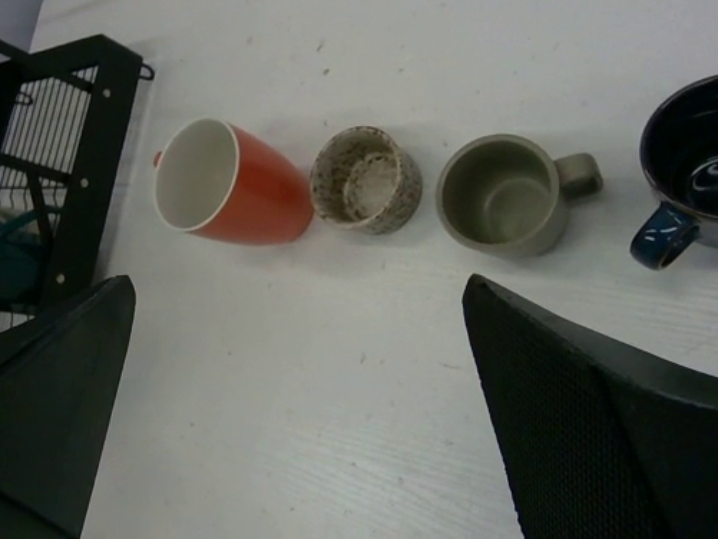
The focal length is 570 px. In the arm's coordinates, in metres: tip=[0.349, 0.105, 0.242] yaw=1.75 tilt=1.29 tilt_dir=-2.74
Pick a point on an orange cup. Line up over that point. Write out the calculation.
Orange cup: pixel (201, 174)
Spot straight below the gripper: (540, 342)
Gap right in the image ≈ -0.206 m
Gap up in the image ≈ 0.129 m
Image right, in the arm's axes = (cos(yaw), sin(yaw)) = (cos(1.75), sin(1.75)) = (-0.178, 0.984)
Image up, in the arm's axes = (-sin(yaw), cos(yaw)) = (-0.984, -0.178)
Move = gap right * image right + gap up * image up = -0.206 * (-0.178, 0.984) + 0.129 * (-0.984, -0.178) = (-0.090, -0.226) m
New position = tip + move = (0.349, 0.105) + (-0.090, -0.226) = (0.259, -0.121) m
Length of the move = sqrt((-0.090)^2 + (-0.226)^2) = 0.243 m
Lined up already (within 0.02 m)? 0.243 >= 0.02, so no
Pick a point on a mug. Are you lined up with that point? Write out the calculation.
Mug: pixel (505, 194)
Spot straight below the gripper: (540, 342)
Gap right in the image ≈ -0.006 m
Gap up in the image ≈ 0.089 m
Image right, in the arm's axes = (cos(yaw), sin(yaw)) = (cos(1.75), sin(1.75)) = (-0.178, 0.984)
Image up, in the arm's axes = (-sin(yaw), cos(yaw)) = (-0.984, -0.178)
Move = gap right * image right + gap up * image up = -0.006 * (-0.178, 0.984) + 0.089 * (-0.984, -0.178) = (-0.087, -0.022) m
New position = tip + move = (0.349, 0.105) + (-0.087, -0.022) = (0.262, 0.083) m
Length of the move = sqrt((-0.087)^2 + (-0.022)^2) = 0.090 m
Lined up (within 0.02 m)? 0.090 >= 0.02, so no
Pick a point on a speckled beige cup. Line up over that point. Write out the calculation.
Speckled beige cup: pixel (367, 181)
Spot straight below the gripper: (540, 342)
Gap right in the image ≈ -0.102 m
Gap up in the image ≈ 0.119 m
Image right, in the arm's axes = (cos(yaw), sin(yaw)) = (cos(1.75), sin(1.75)) = (-0.178, 0.984)
Image up, in the arm's axes = (-sin(yaw), cos(yaw)) = (-0.984, -0.178)
Move = gap right * image right + gap up * image up = -0.102 * (-0.178, 0.984) + 0.119 * (-0.984, -0.178) = (-0.099, -0.122) m
New position = tip + move = (0.349, 0.105) + (-0.099, -0.122) = (0.250, -0.017) m
Length of the move = sqrt((-0.099)^2 + (-0.122)^2) = 0.157 m
Lined up already (within 0.02 m)? 0.157 >= 0.02, so no
